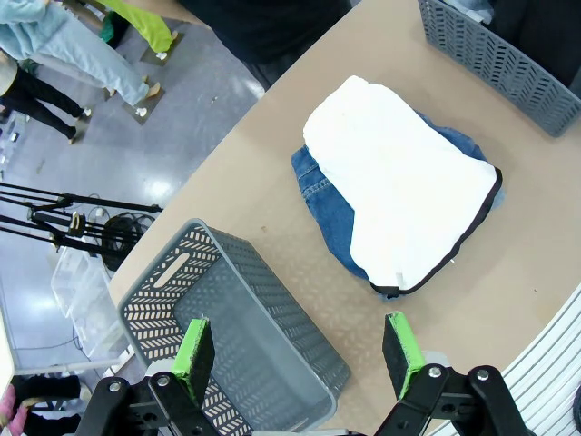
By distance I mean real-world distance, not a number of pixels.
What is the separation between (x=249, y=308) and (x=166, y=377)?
42.3 centimetres

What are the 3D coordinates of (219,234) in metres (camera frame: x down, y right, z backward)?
(0.022, -0.097, -0.446)

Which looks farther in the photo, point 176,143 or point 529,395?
point 176,143

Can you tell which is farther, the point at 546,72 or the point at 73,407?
the point at 73,407

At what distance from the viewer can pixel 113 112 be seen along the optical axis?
86.73 inches

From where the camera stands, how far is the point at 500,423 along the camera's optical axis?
0.063 m

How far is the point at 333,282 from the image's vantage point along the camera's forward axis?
1.530ft

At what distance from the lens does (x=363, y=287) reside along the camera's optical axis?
448 mm

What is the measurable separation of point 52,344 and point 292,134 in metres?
2.840

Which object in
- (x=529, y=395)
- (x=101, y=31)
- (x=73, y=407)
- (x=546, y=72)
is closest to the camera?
(x=546, y=72)

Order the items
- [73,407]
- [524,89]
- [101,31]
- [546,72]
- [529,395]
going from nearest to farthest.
1. [546,72]
2. [524,89]
3. [529,395]
4. [73,407]
5. [101,31]

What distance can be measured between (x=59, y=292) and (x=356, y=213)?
237.0cm

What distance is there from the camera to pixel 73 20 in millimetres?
1227

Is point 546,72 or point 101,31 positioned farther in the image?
point 101,31

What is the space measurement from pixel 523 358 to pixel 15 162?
4.693 metres

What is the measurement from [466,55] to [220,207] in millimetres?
478

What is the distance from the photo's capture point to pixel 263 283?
441 millimetres

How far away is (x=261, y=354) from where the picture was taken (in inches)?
19.07

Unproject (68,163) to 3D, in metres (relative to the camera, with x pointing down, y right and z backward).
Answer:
(-0.484, -1.910, -2.367)

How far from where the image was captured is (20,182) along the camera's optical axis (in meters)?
2.812

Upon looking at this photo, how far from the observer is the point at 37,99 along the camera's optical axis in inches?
79.64

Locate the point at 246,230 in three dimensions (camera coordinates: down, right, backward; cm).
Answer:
(1.8, -7.1, -53.6)

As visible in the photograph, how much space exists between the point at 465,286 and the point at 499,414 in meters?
0.375
